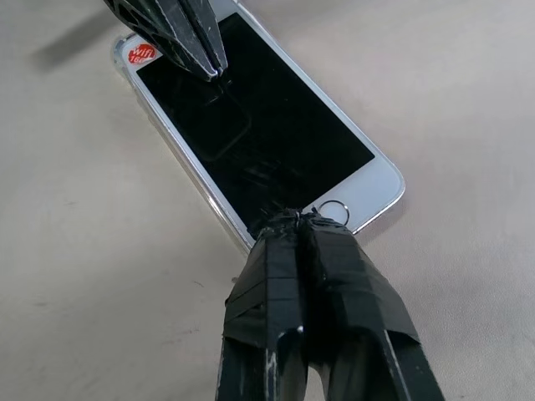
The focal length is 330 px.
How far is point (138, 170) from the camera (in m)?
0.121
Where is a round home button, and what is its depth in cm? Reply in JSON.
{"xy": [333, 209], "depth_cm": 10.4}
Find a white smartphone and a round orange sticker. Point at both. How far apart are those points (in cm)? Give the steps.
White smartphone: at (262, 142), depth ≈ 11.4 cm
Round orange sticker: at (144, 52), depth ≈ 12.8 cm
Gap in the image plane ≈ 6.0 cm
Depth gap = 12.8 − 11.4 = 1.4 cm
Distance = √(gap in the image plane² + depth gap²) = √(6.0² + 1.4²) = 6.2 cm
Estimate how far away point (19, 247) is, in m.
0.113
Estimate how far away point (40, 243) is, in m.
0.114
